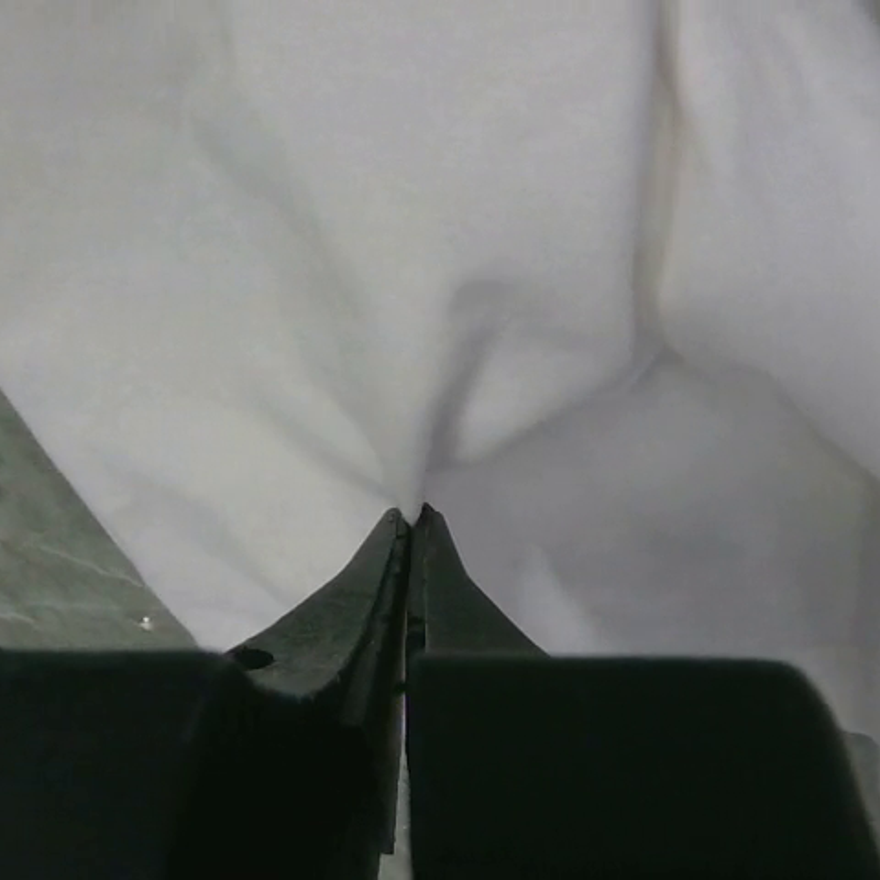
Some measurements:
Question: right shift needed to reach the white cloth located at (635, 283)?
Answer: yes

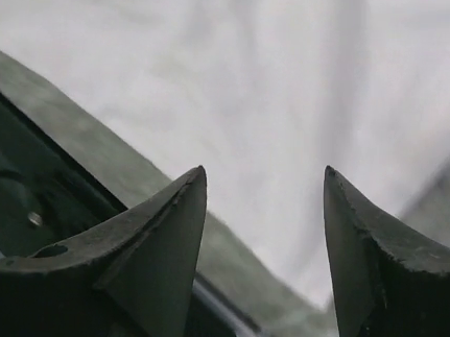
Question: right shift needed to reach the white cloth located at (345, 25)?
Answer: yes

